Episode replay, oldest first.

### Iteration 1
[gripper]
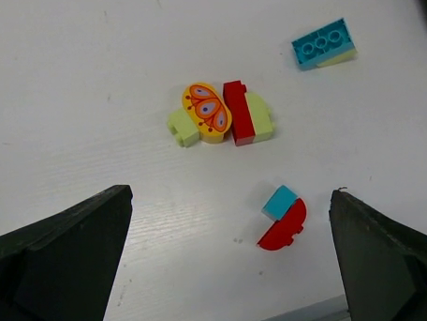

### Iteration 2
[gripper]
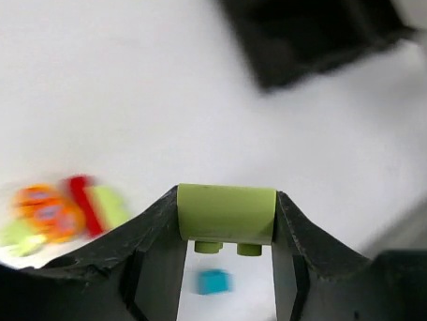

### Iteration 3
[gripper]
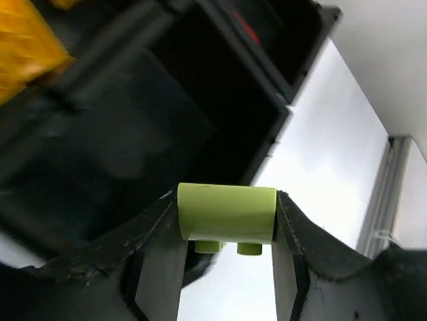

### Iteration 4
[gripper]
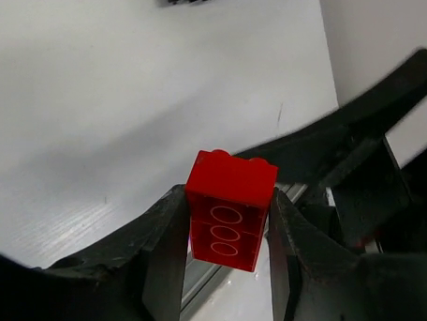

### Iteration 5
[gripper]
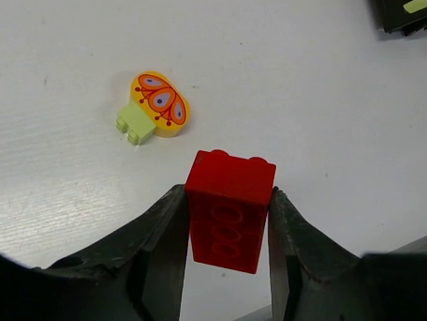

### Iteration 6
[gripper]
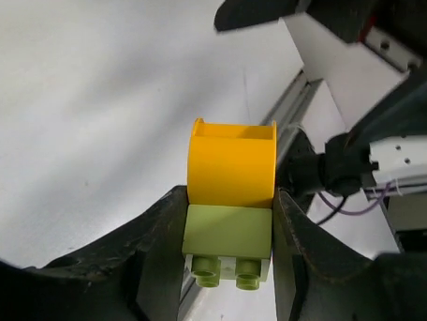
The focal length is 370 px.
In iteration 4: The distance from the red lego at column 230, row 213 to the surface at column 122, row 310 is 0.080 metres.
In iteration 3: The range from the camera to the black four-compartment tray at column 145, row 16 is 0.208 metres.
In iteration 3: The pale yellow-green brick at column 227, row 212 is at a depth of 0.126 metres.
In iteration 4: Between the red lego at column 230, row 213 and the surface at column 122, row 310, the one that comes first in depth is the surface at column 122, row 310.
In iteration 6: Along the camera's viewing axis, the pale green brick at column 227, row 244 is 0.130 metres out.
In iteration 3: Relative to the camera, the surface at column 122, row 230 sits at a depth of 0.099 metres.
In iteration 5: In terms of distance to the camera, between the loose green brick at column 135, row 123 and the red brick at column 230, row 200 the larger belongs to the loose green brick.
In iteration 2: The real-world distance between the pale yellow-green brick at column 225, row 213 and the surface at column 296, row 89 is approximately 0.449 metres.
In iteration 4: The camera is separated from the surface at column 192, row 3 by 0.421 metres.
